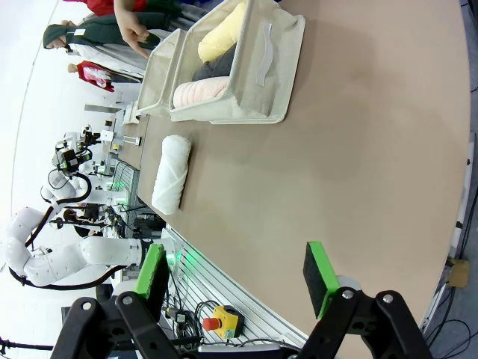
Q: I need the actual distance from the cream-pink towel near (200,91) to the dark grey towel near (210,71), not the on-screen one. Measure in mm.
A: Roughly 73 millimetres.
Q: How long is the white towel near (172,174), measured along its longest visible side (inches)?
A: My estimate is 8.7 inches.
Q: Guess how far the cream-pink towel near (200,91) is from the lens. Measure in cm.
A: The cream-pink towel near (200,91) sits about 49.7 centimetres away.
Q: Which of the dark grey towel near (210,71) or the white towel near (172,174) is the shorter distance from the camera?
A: The dark grey towel, by the look of it.
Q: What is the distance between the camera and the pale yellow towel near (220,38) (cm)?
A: Roughly 49.1 centimetres.
